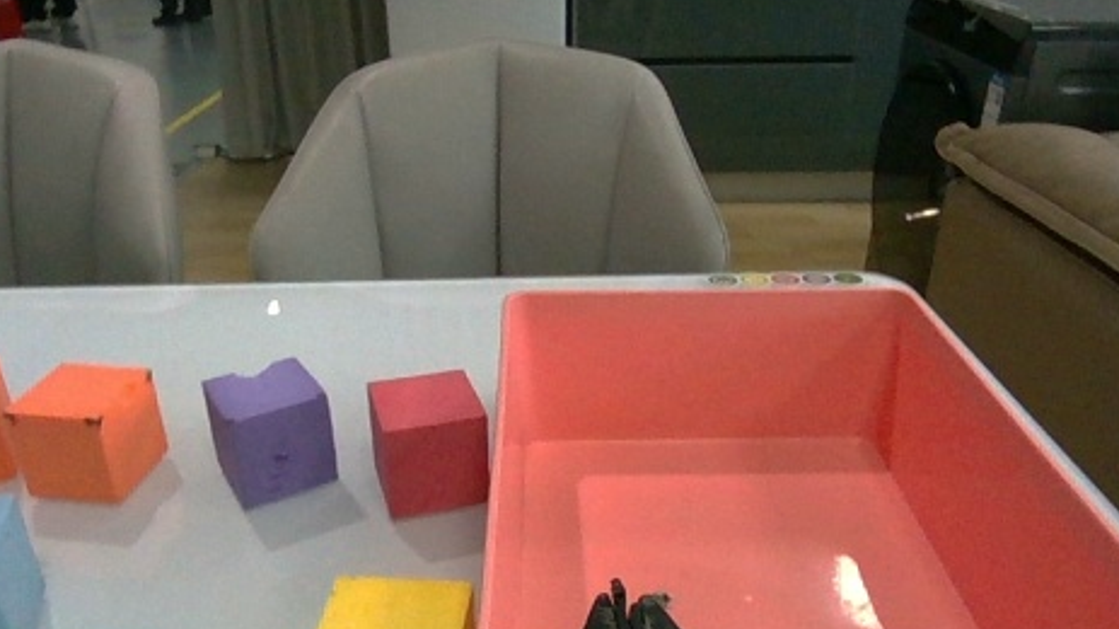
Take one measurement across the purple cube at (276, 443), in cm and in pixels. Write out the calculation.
Real size ≈ 7.4 cm
Opposite edges: (258, 376), (290, 495)
Size in pixels = √((290 - 258)² + (495 - 376)²) = 123 px
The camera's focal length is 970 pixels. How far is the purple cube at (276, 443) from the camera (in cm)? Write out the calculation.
Distance = focal length × real size / size in pixels = 970 × 7.4 / 123 = 58.4 cm
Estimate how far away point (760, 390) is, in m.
0.603
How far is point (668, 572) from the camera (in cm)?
51.2
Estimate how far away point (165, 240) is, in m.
0.995
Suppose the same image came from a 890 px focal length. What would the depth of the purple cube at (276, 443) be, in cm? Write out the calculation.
Distance = focal length × real size / size in pixels = 890 × 7.4 / 123 = 53.5 cm
